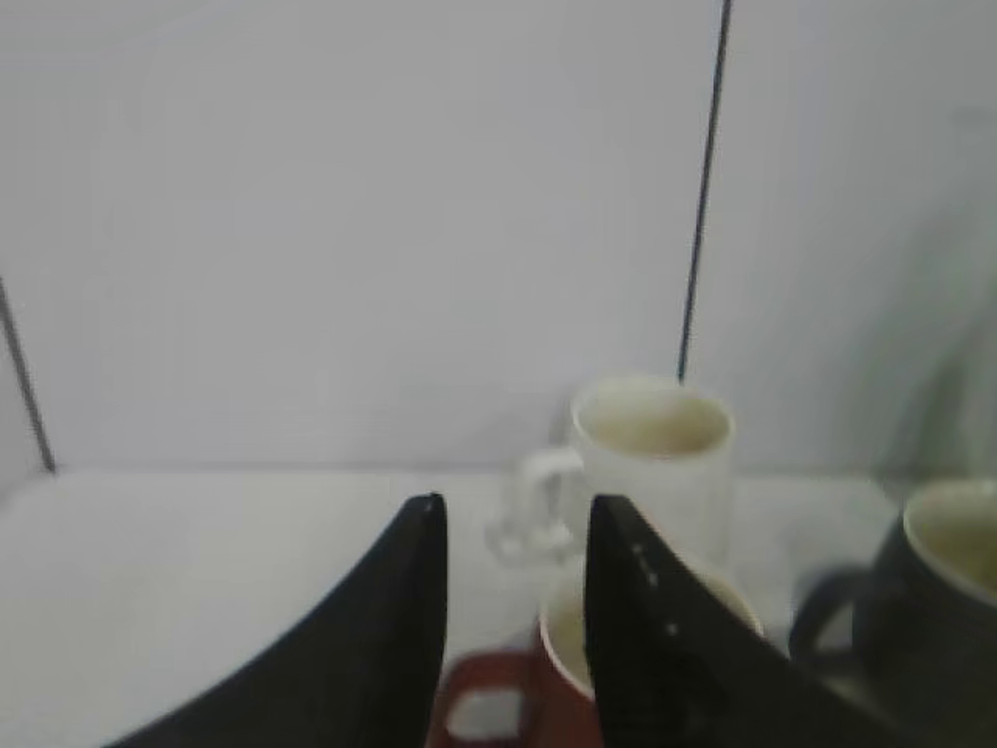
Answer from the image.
does the gripper need to shift left to line up with the red cup at (x=549, y=673)
Answer: no
How far to go forward till I'm level with the red cup at (x=549, y=673)?
Answer: Looks like 102 mm.
Seen from my wrist camera, is the red cup at (x=549, y=673) above or below my line, and how far?
Answer: 118 mm down relative to the gripper axis.
